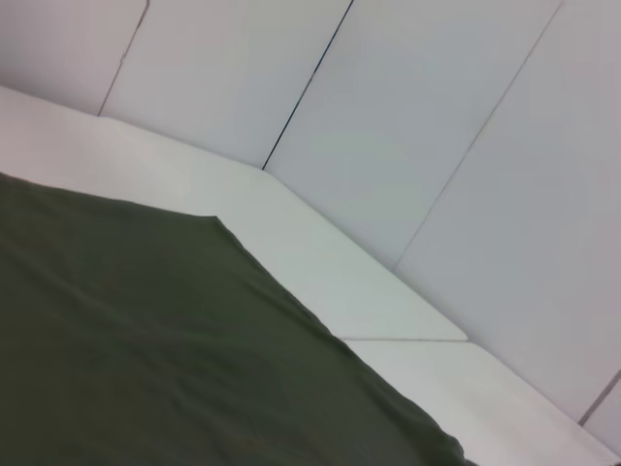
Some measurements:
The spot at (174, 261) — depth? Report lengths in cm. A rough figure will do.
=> Approximately 61cm.
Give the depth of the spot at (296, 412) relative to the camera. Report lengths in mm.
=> Approximately 475mm.
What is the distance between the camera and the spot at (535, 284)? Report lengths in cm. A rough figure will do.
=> Approximately 92cm.
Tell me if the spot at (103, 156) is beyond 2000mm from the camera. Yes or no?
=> No.
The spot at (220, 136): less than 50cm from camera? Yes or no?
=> No.
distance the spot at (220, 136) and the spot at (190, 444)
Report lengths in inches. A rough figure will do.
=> Approximately 33in.
